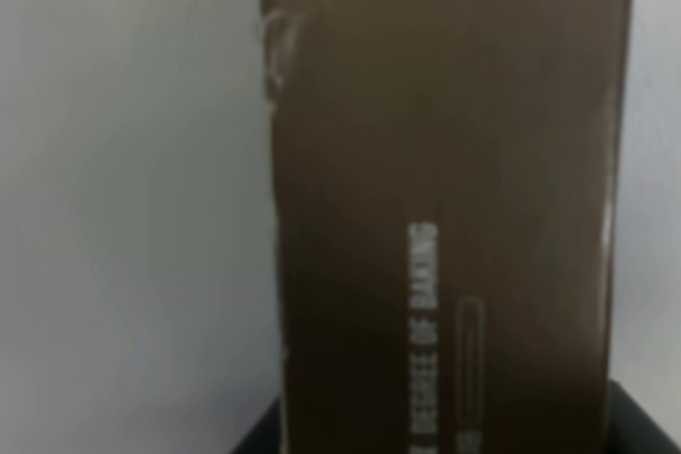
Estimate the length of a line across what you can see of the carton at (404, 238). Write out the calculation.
True size: about 3.4 cm
Opposite edges: (278, 238), (612, 238)
Size in the image = 612 - 278 = 334 px
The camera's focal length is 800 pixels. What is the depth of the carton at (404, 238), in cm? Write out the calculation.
Distance = focal length * true size / size in the image = 800 * 3.4 / 334 = 8.1 cm
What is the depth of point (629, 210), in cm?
14.3
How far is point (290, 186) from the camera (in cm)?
8.1
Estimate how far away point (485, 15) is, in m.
0.08
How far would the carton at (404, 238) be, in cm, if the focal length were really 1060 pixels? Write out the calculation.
Distance = focal length * true size / size in the image = 1060 * 3.4 / 334 = 10.8 cm
